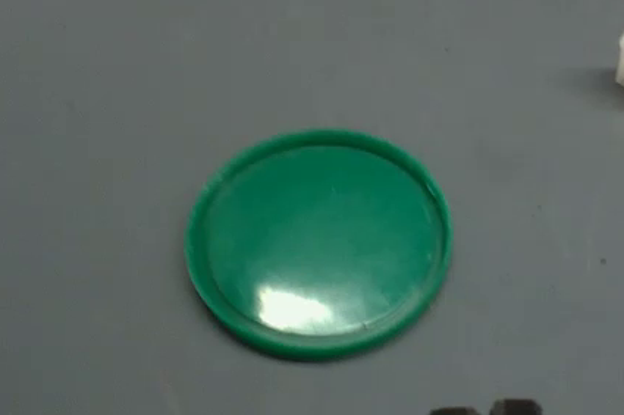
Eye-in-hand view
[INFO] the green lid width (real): 8.6 centimetres
